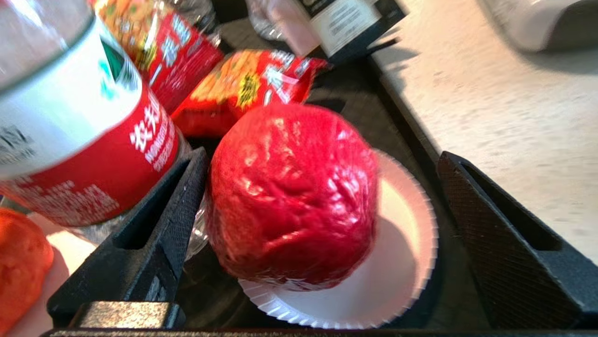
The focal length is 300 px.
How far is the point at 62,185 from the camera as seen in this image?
112 millimetres

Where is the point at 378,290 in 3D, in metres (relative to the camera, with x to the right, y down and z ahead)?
(0.040, 0.065, 0.158)

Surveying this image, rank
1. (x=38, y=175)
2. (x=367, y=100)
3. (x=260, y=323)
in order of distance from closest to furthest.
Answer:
(x=38, y=175) → (x=260, y=323) → (x=367, y=100)

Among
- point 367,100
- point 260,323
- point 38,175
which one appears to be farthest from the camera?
point 367,100

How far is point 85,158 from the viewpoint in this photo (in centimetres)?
11.1

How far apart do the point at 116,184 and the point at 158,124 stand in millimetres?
31

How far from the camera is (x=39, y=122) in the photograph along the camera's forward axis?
0.318ft

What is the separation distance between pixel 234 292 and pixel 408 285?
9.4 cm

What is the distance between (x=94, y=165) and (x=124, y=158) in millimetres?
11

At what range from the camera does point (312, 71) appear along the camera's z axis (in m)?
0.220

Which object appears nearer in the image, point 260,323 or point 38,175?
point 38,175

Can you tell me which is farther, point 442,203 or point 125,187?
point 442,203

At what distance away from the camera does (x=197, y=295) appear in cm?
17.0

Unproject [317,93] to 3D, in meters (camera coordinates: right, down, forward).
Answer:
(0.014, -0.059, 0.253)

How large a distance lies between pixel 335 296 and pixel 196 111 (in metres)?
0.146

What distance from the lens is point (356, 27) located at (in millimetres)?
251

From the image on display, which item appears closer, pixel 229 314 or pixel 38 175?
pixel 38 175

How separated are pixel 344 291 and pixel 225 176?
89mm

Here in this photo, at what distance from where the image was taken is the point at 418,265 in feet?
0.533

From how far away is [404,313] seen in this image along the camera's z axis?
6.00 inches

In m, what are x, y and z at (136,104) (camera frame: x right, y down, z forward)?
(-0.066, -0.025, 0.123)

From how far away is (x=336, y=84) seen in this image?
0.845ft

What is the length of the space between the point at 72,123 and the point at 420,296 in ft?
0.559
